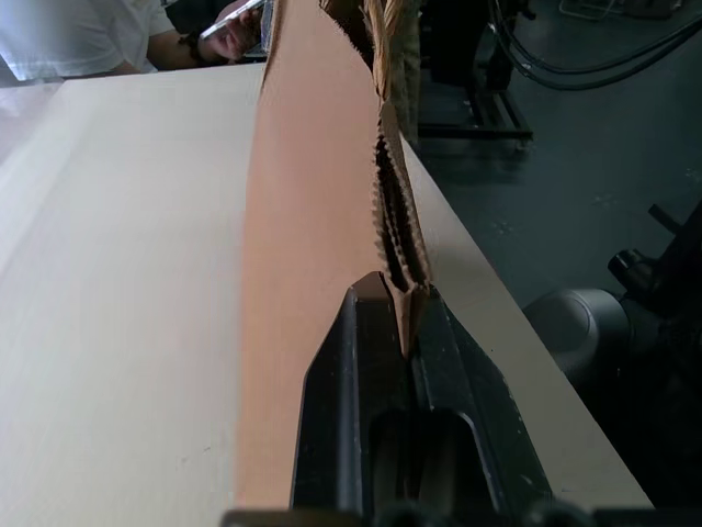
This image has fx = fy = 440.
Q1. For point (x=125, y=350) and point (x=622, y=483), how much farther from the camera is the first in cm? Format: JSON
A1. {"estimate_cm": 5.7}

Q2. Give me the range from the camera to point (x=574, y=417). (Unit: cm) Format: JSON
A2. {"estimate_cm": 20.5}

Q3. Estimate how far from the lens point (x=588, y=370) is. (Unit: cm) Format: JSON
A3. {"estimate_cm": 38.2}

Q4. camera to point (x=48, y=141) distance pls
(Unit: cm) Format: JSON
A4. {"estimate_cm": 42.9}

